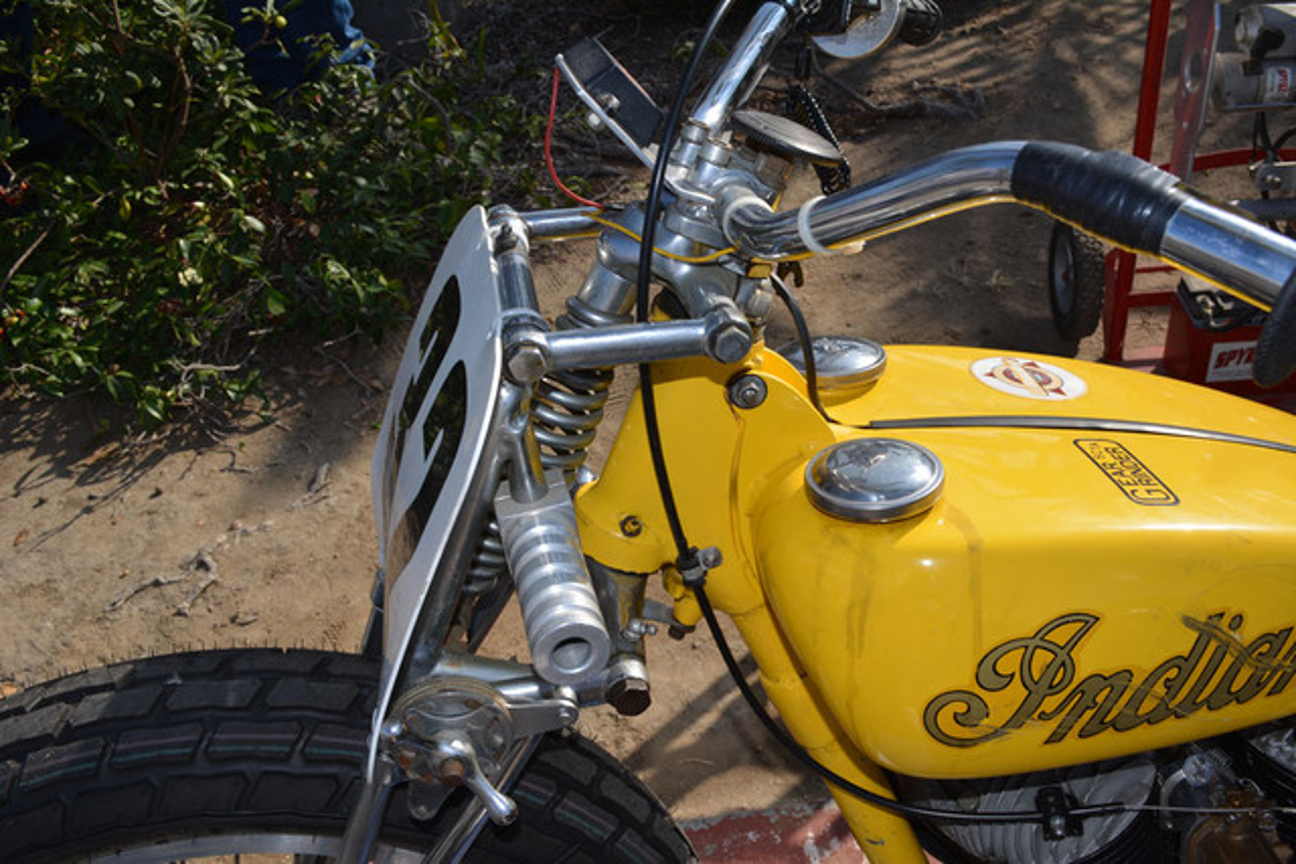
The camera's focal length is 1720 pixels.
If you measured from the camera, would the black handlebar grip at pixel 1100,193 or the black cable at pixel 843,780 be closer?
black handlebar grip

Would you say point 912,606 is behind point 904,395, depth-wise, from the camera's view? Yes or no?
No

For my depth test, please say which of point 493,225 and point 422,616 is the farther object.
point 493,225

